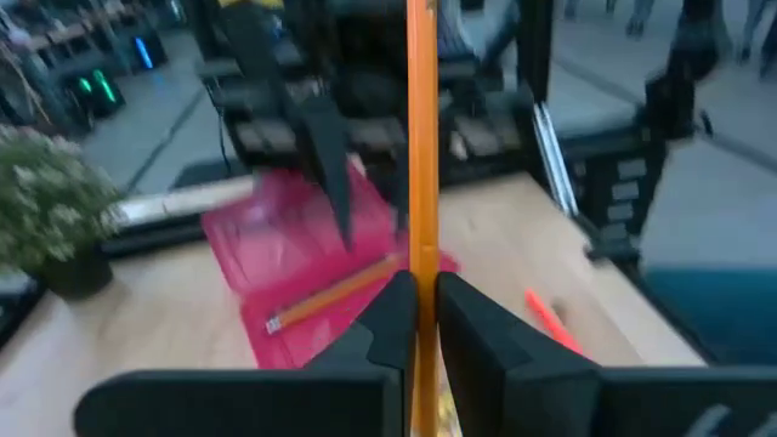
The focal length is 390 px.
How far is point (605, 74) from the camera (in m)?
3.124
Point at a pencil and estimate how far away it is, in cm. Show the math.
Location: (381, 268)
Opposite edges: (266, 329), (400, 258)
Span in the image = sqrt((400 - 266)^2 + (329 - 258)^2) = 152 px
Physical span: about 17.1 cm
Distance from the camera = focal length * physical span / span in the image = 390 * 17.1 / 152 = 43.9 cm
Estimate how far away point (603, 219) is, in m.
0.672
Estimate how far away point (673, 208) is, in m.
1.744
